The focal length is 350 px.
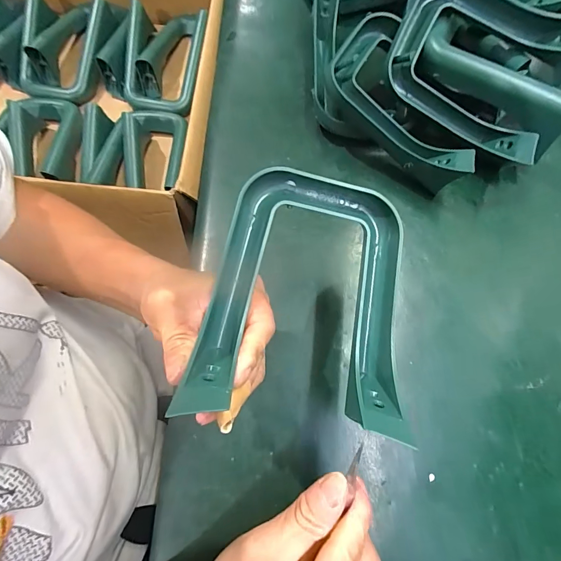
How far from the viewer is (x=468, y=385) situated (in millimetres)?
299

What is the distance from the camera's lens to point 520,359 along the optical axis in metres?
0.303

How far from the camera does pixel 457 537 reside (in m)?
0.266

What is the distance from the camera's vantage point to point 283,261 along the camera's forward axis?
0.348m

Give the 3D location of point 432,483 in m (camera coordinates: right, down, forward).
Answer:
(0.129, 0.171, 0.277)

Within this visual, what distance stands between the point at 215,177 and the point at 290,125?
100mm

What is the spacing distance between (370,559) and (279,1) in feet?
1.854

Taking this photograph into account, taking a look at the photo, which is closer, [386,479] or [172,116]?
[386,479]

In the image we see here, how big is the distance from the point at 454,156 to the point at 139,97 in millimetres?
466

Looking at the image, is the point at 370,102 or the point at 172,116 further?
the point at 172,116

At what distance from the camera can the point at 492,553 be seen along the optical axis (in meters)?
0.259

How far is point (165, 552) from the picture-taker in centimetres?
27.2

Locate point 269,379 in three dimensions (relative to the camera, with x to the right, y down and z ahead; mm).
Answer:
(-8, 89, 309)

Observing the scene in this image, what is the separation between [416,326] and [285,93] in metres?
0.297

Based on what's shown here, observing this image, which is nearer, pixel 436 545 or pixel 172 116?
pixel 436 545

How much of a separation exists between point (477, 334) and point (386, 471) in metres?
0.150

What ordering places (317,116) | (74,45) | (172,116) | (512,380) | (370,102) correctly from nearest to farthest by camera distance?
(512,380)
(370,102)
(317,116)
(172,116)
(74,45)

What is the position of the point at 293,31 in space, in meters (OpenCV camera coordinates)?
(0.018, -0.296, 0.439)

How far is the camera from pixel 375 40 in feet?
1.151

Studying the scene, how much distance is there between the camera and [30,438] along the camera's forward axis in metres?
0.264

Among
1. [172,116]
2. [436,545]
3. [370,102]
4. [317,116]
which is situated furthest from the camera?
[172,116]

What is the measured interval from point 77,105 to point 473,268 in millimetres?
597

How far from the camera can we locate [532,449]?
10.99 inches
